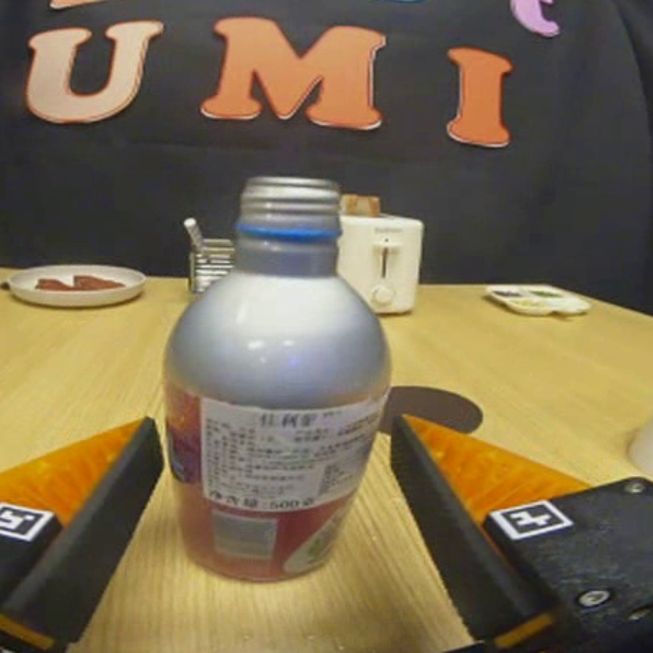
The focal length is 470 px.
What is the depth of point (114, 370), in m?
0.387
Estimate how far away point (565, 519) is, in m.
0.066
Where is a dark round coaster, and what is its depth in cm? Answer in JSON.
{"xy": [436, 406], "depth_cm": 34.8}
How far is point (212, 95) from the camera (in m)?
0.924
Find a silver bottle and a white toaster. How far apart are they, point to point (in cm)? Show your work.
Silver bottle: pixel (275, 344), depth ≈ 11.9 cm
White toaster: pixel (380, 259), depth ≈ 65.6 cm
Difference in the image plane ≈ 16.4 cm
Depth difference = 65.6 − 11.9 = 53.7 cm
Distance = √(difference in the image plane² + depth difference²) = √(16.4² + 53.7²) = 56.1 cm
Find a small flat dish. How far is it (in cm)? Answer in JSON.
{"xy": [538, 299], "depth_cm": 71.7}
